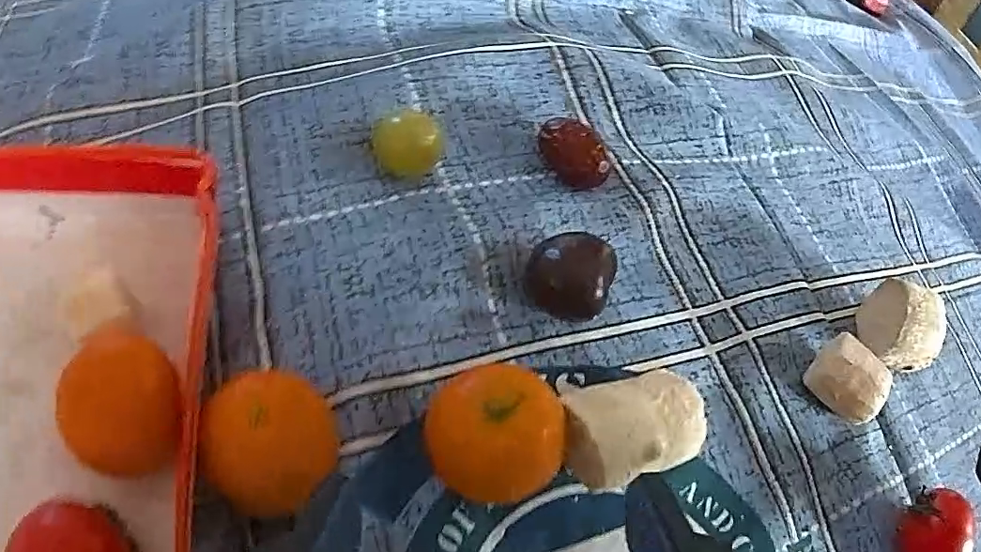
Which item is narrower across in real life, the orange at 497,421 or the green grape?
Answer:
The green grape
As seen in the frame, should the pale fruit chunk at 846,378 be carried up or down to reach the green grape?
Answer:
Up
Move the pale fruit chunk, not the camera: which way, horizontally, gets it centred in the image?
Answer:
Left
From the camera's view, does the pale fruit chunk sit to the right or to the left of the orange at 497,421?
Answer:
Right
